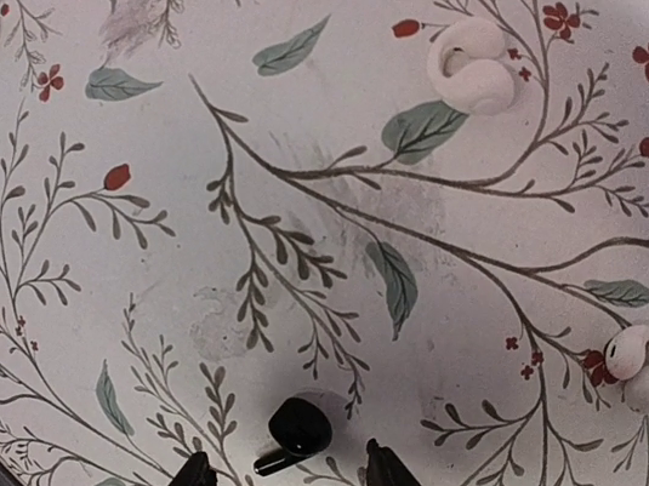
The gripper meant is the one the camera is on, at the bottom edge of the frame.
Which way and how far, on each of its three axes, should the hand travel to reach the white earbud near (466, 72)? Measure in cm. Just the number. Use signs: + is right and down and forward.

4.5, -9.1, 4.0

How far to the side of the end effector does the black earbud near (299, 426) lie? Measure in cm. Just the number. Use signs: + is right.

0.3

How far must the end effector move forward until its tips are level with the black earbud near (299, 426)? Measure in cm. Just the number.

1.9

